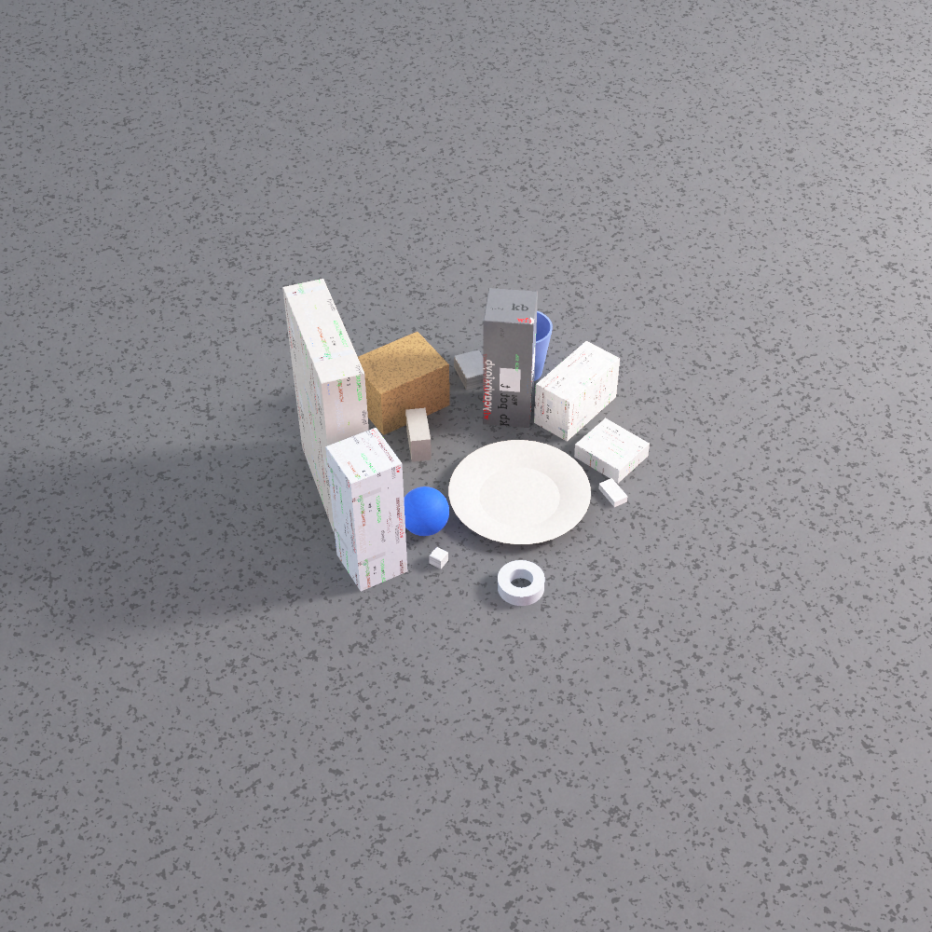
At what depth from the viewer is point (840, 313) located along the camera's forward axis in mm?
2271

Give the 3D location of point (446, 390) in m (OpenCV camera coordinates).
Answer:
(-0.028, -0.111, 2.103)

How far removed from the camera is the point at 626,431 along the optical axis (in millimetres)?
2052

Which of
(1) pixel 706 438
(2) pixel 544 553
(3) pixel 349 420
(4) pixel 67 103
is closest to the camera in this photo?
(3) pixel 349 420

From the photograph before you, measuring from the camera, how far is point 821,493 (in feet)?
6.58

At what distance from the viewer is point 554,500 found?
1992 millimetres

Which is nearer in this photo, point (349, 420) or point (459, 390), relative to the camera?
point (349, 420)

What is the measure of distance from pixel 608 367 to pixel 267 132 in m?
0.92

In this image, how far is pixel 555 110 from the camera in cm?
267.4

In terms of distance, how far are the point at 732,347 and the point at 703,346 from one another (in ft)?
0.14

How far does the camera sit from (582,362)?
6.818 feet

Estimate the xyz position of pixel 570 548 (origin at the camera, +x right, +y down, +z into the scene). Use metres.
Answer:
(0.141, 0.111, 1.937)

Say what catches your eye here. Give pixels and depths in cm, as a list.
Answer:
- block [612,492]: 199.3 cm

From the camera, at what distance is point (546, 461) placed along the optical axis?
2035 millimetres

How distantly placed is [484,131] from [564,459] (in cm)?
85.2

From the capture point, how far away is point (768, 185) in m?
2.51

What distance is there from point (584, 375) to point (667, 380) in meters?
0.17

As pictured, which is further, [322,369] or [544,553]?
[544,553]
